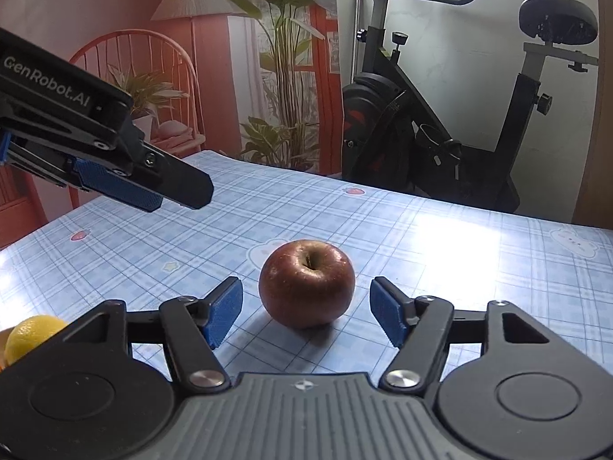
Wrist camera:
Roughly where is the plant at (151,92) relative to the camera, in cm? Use x right, y down, z forward for the axes and give x, y, z.
(-41.1, -29.7, 81.0)

What translation vector, in cm, points from the camera to the red apple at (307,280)? Axes: x right, y down, z forward.
(0.3, 4.8, 20.1)

